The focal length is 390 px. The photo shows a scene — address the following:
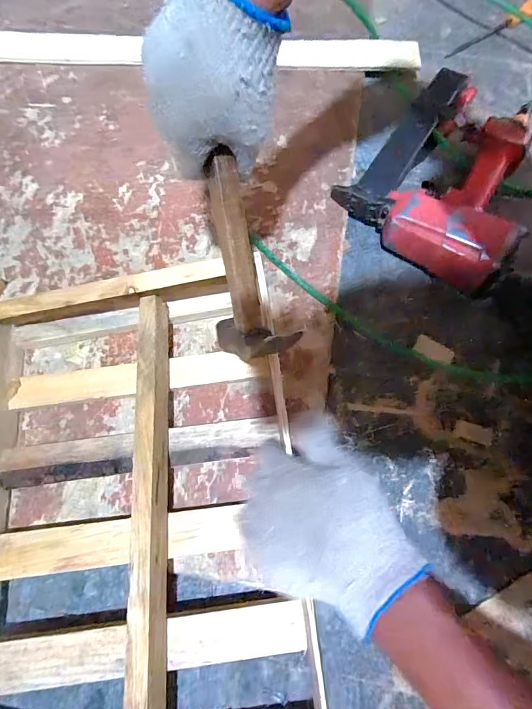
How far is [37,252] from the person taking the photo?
51.1 cm

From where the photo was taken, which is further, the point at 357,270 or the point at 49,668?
the point at 357,270

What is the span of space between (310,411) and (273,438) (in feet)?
0.207

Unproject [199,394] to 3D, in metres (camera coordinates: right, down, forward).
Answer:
(-0.074, 0.045, 0.434)

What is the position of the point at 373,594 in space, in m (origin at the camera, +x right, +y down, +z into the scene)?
(0.067, 0.148, 0.234)

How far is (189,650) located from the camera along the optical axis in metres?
0.332

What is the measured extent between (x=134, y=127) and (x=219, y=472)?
519mm

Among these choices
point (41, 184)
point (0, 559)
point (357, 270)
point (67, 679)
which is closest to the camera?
point (67, 679)

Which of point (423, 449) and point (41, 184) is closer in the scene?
point (423, 449)

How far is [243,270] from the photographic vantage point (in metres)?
0.332

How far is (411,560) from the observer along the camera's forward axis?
0.804 feet

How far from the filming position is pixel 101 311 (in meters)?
0.450

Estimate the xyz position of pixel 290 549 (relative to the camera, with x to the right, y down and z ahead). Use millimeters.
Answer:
(18, 138, 270)

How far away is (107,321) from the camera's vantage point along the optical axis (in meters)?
0.449

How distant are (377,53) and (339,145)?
200 mm

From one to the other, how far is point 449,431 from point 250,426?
22.7 cm

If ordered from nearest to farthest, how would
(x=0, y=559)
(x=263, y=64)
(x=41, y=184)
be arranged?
(x=263, y=64)
(x=0, y=559)
(x=41, y=184)

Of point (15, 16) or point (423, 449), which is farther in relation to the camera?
point (15, 16)

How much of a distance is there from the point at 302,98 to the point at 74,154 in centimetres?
35.1

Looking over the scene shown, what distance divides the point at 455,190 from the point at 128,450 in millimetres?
498

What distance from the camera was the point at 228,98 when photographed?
0.264 metres

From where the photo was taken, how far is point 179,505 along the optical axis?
1.275ft

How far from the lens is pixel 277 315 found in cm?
47.0
